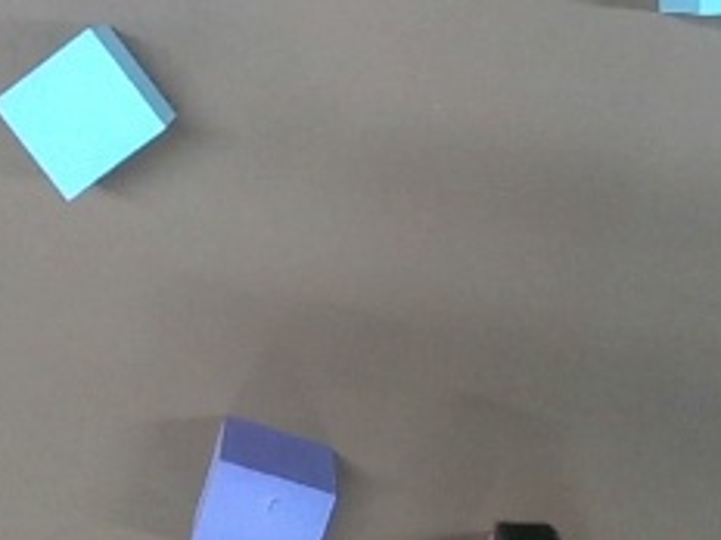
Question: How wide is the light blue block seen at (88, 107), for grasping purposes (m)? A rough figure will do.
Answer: 0.07 m

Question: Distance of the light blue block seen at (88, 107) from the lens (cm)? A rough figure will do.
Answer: 57 cm

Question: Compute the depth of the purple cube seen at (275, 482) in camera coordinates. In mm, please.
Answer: 592 mm

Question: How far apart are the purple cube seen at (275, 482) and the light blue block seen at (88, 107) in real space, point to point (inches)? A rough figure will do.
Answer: 8 in

